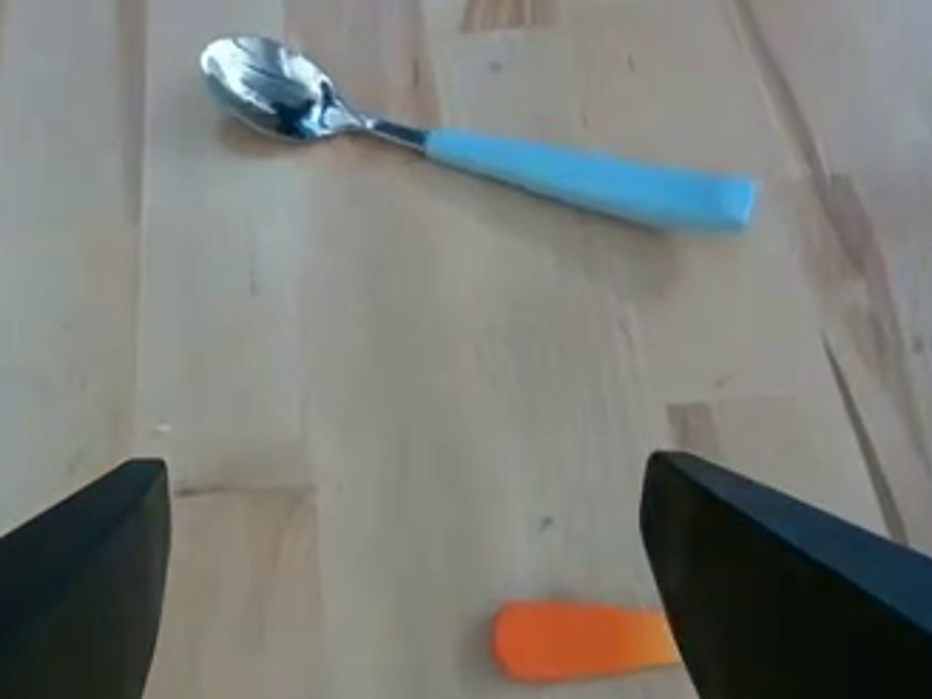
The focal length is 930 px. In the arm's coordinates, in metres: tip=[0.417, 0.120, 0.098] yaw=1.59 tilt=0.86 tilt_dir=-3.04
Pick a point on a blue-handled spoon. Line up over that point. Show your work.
Blue-handled spoon: at (271, 86)
Going straight down, the gripper lands at: (438, 664)
Gap right in the image ≈ -0.039 m
Gap up in the image ≈ 0.153 m
Image right, in the arm's axes = (cos(yaw), sin(yaw)) = (cos(1.59), sin(1.59)) = (-0.019, 1.000)
Image up, in the arm's axes = (-sin(yaw), cos(yaw)) = (-1.000, -0.019)
Move = gap right × image right + gap up × image up = -0.039 × (-0.019, 1.000) + 0.153 × (-1.000, -0.019) = (-0.152, -0.042) m
Target = tip + move = (0.417, 0.120) + (-0.152, -0.042) = (0.265, 0.078) m
Length of the move = √((-0.152)² + (-0.042)²) = 0.158 m
Lined up before moving (within 0.02 m)? 0.158 ≥ 0.02, so no
